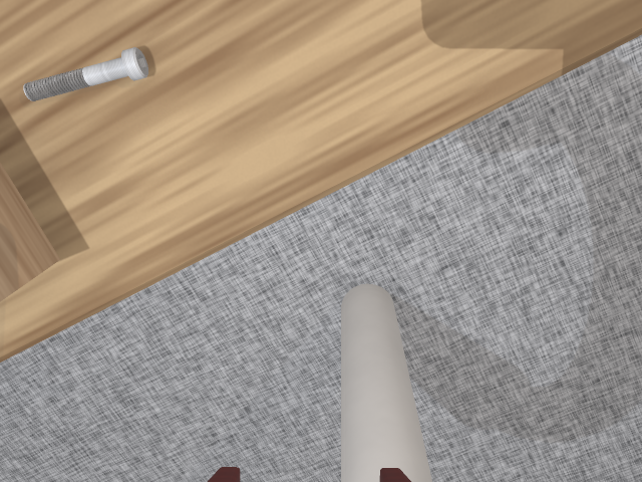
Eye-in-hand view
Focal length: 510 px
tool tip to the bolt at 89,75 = 11.6 centimetres
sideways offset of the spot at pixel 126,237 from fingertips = Left 5.5 centimetres
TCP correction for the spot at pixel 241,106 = Left 1.9 centimetres, up 8.7 centimetres
